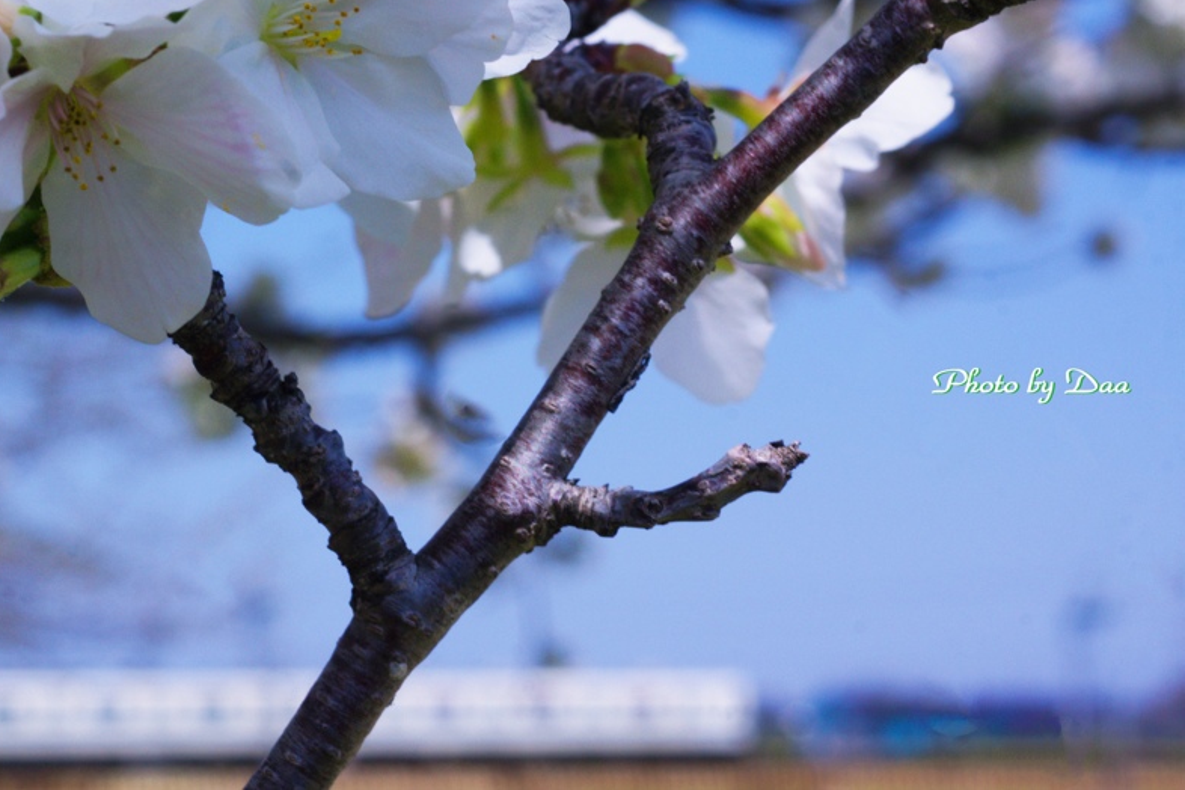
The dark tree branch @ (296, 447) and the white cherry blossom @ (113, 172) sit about 3.7 cm from each other.
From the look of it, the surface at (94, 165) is 17.9 cm from the camera.
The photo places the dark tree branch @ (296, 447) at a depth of 20.0 cm.
